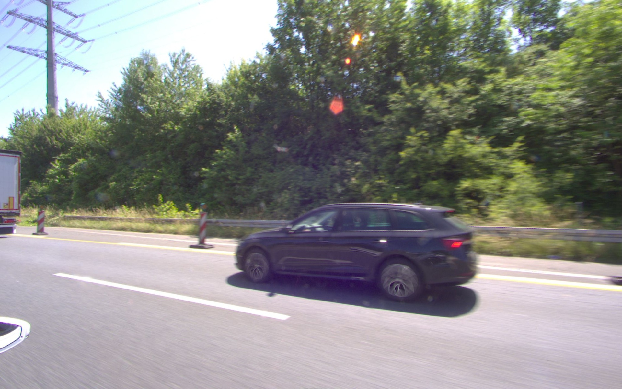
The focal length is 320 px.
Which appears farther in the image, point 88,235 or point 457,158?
point 88,235

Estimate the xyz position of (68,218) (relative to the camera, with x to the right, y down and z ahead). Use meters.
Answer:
(-17.84, 1.27, 23.39)

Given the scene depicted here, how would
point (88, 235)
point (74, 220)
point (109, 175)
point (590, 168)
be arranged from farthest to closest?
point (109, 175) → point (74, 220) → point (88, 235) → point (590, 168)

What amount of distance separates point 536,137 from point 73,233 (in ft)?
72.7

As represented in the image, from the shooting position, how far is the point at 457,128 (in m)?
14.0

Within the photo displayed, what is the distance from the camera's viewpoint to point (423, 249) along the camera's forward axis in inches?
183

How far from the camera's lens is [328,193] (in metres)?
14.6

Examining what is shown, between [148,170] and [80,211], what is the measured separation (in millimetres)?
5497

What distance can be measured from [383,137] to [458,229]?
11.5 meters

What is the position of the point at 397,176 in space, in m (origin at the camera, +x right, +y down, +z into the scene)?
(3.76, -1.01, 13.89)

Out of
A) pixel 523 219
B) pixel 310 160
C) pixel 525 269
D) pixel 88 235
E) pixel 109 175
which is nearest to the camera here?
pixel 525 269

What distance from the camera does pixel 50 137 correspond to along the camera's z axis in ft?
121

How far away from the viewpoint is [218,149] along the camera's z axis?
79.2 feet

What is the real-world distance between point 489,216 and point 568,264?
3.42 metres

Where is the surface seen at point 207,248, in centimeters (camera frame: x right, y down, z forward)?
(-349, 154, 1066)

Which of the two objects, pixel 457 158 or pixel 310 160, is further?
pixel 310 160

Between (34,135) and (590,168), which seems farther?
(34,135)

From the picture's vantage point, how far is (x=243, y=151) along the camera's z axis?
19.6 meters

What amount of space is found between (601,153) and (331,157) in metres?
11.5

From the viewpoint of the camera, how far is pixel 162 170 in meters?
26.4

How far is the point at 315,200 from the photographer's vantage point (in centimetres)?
1514

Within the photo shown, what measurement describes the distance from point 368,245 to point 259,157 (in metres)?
16.0

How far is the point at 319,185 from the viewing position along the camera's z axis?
15.9 metres
